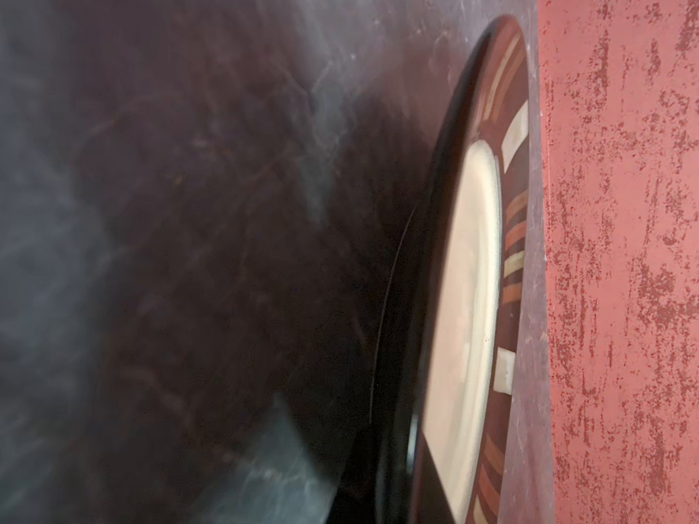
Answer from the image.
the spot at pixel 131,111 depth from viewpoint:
7.3 centimeters.
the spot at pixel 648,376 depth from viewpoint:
39.1 centimeters.
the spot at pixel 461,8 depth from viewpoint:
17.6 centimeters.
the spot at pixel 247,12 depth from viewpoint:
8.8 centimeters.
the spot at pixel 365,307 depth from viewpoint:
13.4 centimeters.
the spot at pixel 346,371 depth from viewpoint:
12.8 centimeters.
